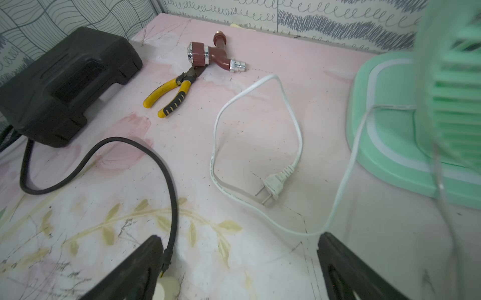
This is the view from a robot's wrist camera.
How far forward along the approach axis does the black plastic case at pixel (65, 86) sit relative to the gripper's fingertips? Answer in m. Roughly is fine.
0.26
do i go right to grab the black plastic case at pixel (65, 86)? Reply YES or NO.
NO.
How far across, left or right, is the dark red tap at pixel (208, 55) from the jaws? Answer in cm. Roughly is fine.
6 to the left
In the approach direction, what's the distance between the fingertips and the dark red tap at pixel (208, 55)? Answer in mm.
297
